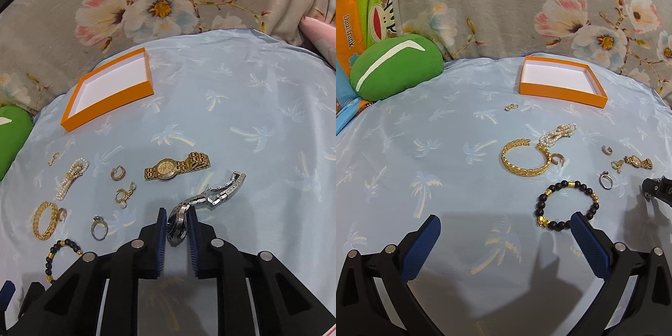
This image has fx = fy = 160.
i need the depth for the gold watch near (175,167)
Approximately 0.154 metres.
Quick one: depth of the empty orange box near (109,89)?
Around 0.332 metres.
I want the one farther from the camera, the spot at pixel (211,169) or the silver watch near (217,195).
The spot at pixel (211,169).
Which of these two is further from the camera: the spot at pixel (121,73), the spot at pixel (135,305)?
That would be the spot at pixel (121,73).
